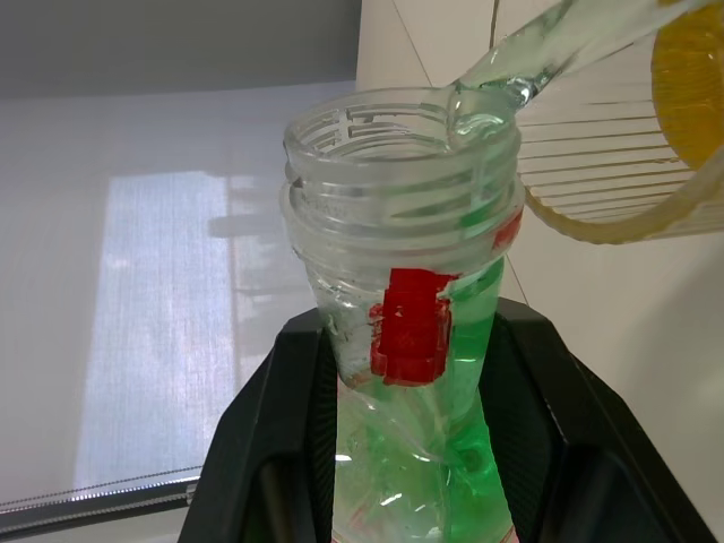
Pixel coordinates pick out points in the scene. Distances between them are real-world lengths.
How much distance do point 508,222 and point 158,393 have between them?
78.1cm

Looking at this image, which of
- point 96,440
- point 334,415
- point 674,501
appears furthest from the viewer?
point 96,440

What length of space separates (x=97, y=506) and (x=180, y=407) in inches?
6.68

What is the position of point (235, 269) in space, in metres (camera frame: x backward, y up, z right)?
(-0.824, 0.002, -0.231)

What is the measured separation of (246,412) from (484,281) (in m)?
0.04

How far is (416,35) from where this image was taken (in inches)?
17.18

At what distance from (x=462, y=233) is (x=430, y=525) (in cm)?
7.0

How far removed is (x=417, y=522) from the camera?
0.316ft

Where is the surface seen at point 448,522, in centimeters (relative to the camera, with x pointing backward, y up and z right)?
(-9.5, -5.4, 1.9)

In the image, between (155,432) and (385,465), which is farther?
(155,432)

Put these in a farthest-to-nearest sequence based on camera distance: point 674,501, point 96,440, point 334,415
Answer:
point 96,440 → point 334,415 → point 674,501

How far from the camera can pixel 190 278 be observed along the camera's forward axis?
800 millimetres

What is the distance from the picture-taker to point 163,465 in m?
0.70

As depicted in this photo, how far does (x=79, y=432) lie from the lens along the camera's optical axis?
68.1cm

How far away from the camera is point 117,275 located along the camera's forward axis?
2.517 feet

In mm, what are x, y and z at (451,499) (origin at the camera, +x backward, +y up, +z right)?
(-94, -48, 19)

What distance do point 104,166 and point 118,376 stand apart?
37.5 centimetres

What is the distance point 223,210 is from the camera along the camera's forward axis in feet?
2.76

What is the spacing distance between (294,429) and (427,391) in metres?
0.03

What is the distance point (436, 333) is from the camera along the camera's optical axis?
0.06 metres

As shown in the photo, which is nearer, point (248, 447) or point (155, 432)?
point (248, 447)

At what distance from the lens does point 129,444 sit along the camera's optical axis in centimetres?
69.4
